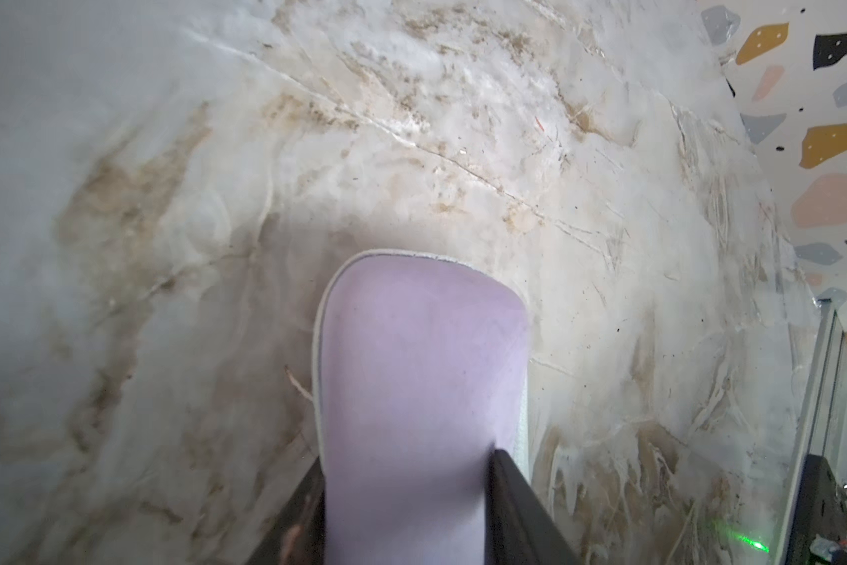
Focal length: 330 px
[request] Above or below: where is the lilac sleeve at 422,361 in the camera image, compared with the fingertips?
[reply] above
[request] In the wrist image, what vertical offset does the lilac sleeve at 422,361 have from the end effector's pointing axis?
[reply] 0.033 meters up
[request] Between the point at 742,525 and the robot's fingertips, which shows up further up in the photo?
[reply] the robot's fingertips
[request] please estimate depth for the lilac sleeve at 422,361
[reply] 0.083 meters
